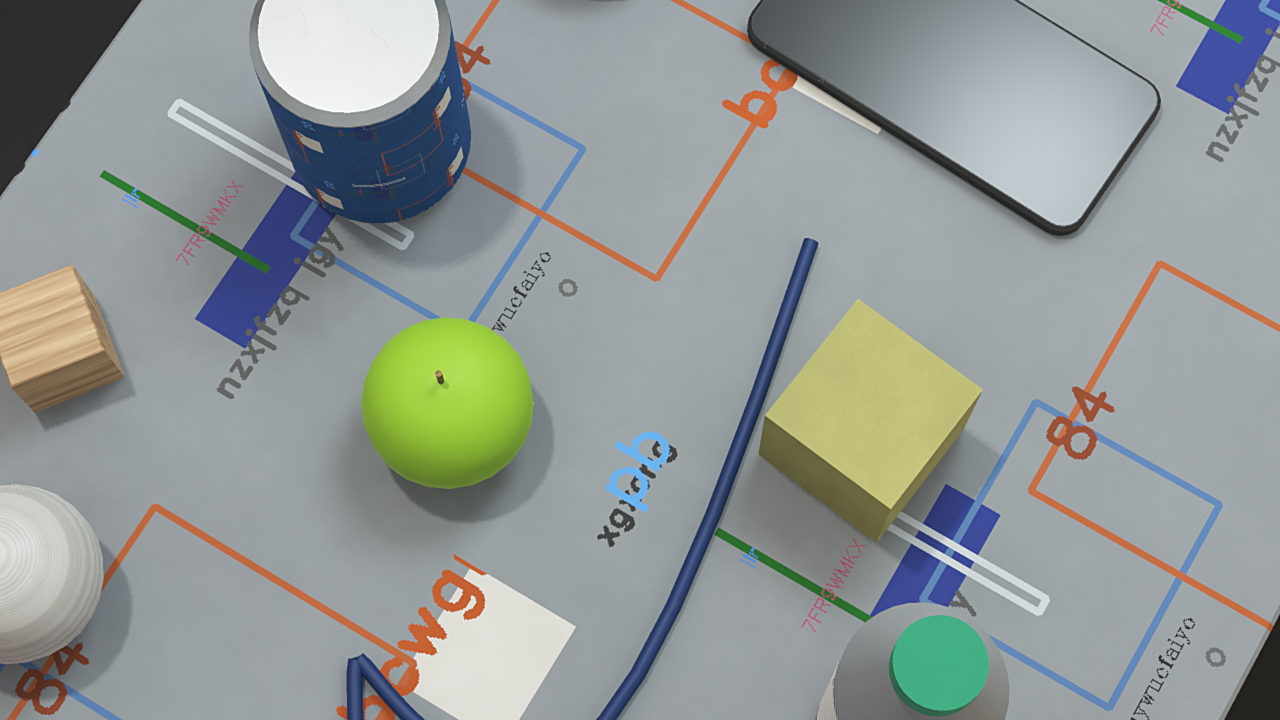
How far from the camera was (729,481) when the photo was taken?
92.0cm

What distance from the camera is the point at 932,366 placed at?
87.9cm

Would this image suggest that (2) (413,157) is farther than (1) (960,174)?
No

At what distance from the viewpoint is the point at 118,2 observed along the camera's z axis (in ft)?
6.589

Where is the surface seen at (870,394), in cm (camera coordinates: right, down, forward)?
(8.5, 1.3, 87.6)

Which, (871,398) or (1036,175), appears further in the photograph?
(1036,175)

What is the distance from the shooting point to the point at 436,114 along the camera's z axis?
34.83 inches

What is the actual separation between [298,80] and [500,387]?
0.135 meters

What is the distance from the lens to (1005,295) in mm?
948

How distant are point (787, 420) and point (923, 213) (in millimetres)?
132

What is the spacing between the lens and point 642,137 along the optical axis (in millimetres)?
968

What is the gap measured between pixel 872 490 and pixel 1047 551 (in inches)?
3.68

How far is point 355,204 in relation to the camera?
0.934 meters

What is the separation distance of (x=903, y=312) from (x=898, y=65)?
10.4cm

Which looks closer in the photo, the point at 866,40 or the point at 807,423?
the point at 807,423

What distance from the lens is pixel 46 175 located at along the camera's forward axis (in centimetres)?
96.5

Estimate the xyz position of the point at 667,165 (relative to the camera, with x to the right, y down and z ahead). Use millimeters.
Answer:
(11, -79, 965)

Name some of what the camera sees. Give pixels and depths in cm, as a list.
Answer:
- can [365,101]: 85.4 cm
